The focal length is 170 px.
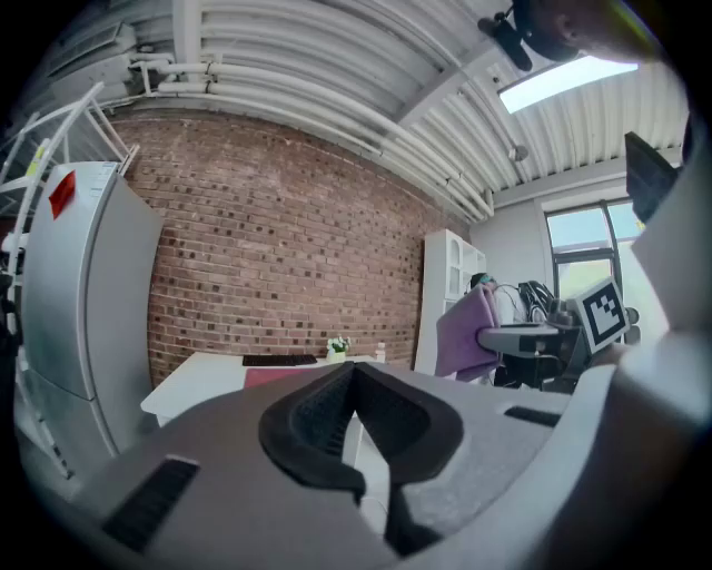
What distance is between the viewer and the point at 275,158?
0.99m

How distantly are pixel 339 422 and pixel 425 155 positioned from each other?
1962 millimetres

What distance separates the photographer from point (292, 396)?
0.213 ft

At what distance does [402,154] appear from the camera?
1250 millimetres

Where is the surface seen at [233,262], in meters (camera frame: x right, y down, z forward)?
(-0.715, -0.125, 0.884)

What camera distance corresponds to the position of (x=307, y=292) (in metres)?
1.10

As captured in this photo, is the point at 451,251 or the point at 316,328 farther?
the point at 451,251

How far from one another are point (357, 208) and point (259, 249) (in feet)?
2.71

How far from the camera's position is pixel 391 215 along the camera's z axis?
148.7cm

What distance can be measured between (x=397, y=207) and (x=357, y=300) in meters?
1.00

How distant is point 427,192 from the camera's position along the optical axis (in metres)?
1.79

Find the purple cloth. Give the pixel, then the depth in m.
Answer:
[467,333], 0.203 m

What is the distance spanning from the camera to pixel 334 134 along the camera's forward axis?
108.5 cm

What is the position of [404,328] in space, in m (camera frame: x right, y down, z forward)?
(0.501, 0.439, 1.515)

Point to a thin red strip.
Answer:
(273, 377)

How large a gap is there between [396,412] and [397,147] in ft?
5.76

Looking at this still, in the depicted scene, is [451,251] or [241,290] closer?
[241,290]

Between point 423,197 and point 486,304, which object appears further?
point 423,197

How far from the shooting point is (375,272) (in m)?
1.37
